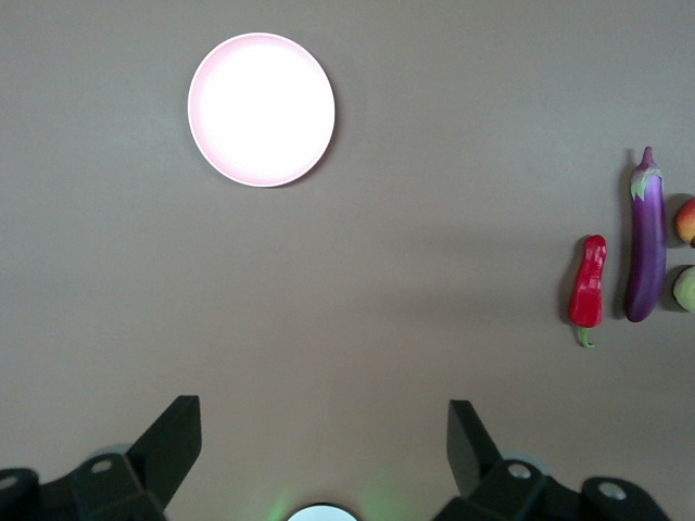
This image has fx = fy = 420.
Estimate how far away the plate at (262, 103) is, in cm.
54.4
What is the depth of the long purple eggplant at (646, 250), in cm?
60.2
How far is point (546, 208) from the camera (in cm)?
61.3
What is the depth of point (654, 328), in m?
0.649
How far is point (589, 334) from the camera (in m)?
0.650
